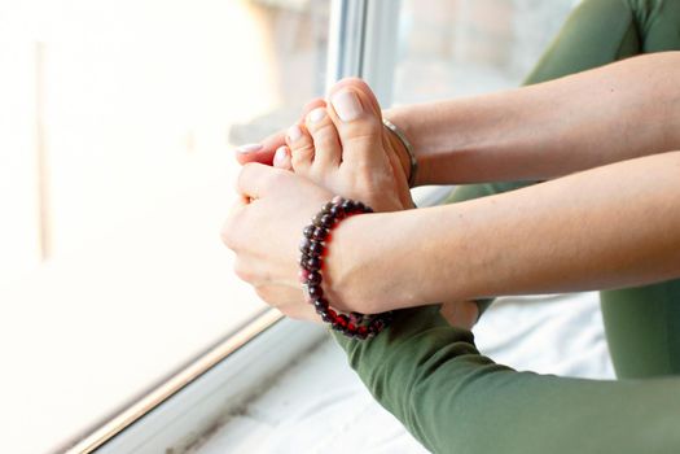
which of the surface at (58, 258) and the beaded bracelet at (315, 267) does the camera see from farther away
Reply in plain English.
Between the surface at (58, 258) and the beaded bracelet at (315, 267), the greater distance from the camera belongs to the surface at (58, 258).
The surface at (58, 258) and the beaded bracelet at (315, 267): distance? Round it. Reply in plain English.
The distance separating the surface at (58, 258) and the beaded bracelet at (315, 267) is roughly 0.35 metres.
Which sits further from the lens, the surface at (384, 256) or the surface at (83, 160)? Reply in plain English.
Of the surface at (83, 160) and the surface at (384, 256), the one sitting further away is the surface at (83, 160).
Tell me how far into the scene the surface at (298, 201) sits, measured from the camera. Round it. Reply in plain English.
In this image, the depth of the surface at (298, 201) is roughly 0.70 metres.
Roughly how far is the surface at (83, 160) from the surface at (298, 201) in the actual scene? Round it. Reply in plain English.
In the real scene, the surface at (83, 160) and the surface at (298, 201) are separated by 0.33 metres, point to point.
